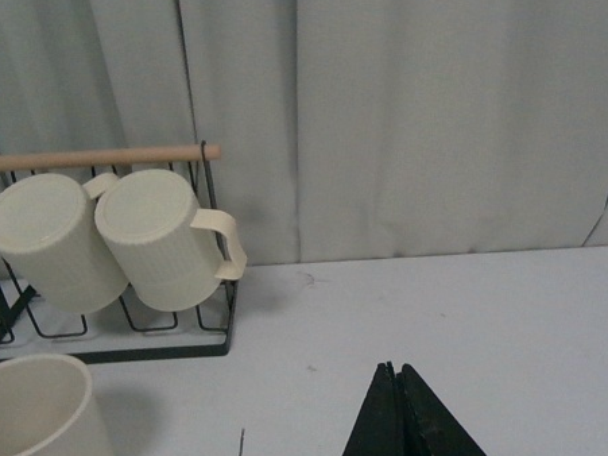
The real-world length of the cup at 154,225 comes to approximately 11 centimetres.
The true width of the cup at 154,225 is 8 centimetres.
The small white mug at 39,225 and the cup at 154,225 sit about 8 centimetres from each other.
